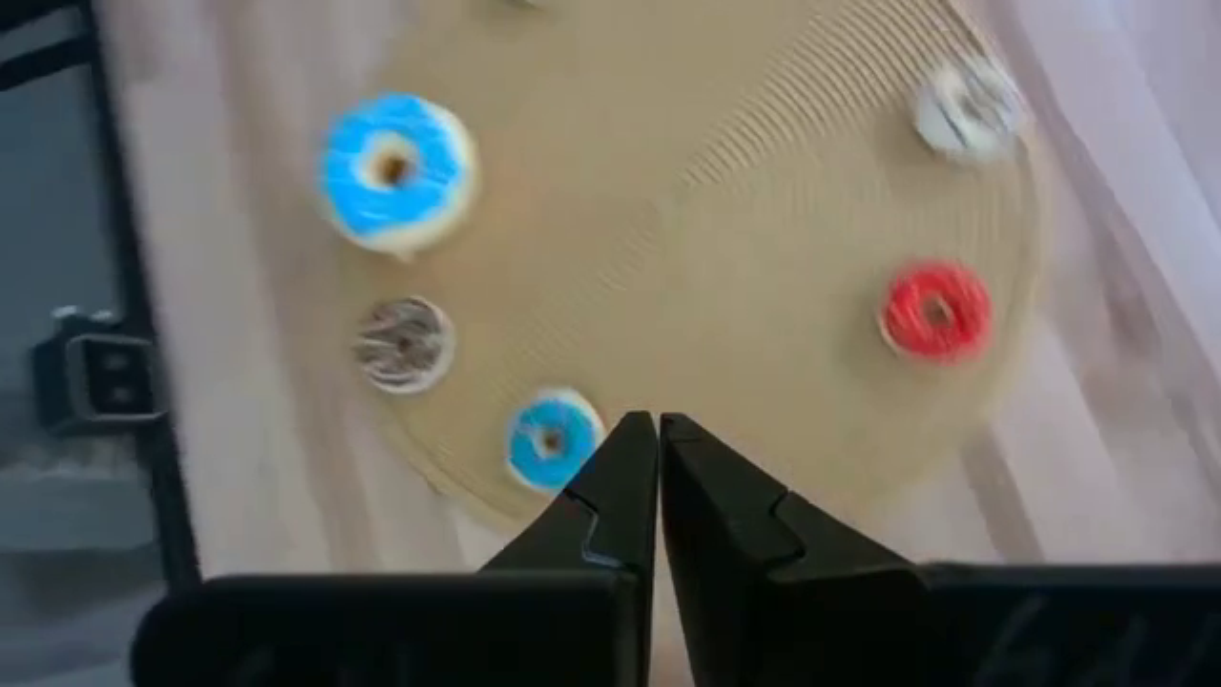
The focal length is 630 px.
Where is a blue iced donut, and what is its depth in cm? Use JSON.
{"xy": [401, 170], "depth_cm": 32.1}
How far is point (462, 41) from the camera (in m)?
0.348
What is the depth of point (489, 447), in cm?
31.3
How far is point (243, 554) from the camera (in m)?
0.323
